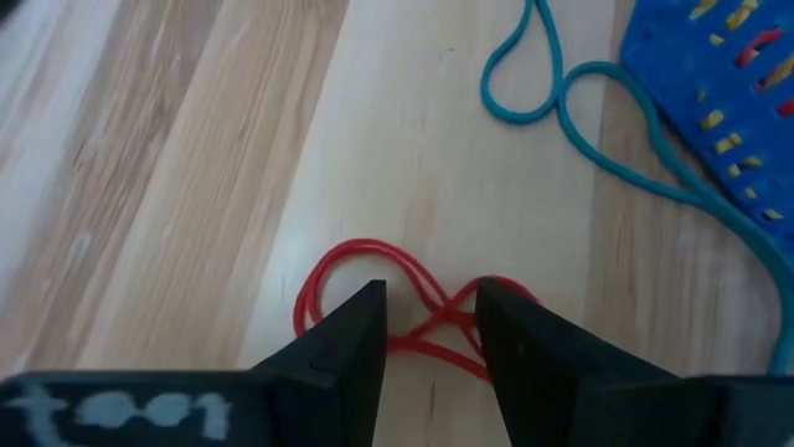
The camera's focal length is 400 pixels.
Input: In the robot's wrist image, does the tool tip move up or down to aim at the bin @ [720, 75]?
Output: That's a move up.
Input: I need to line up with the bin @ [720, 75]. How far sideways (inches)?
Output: Maybe 2.5 inches to the right.
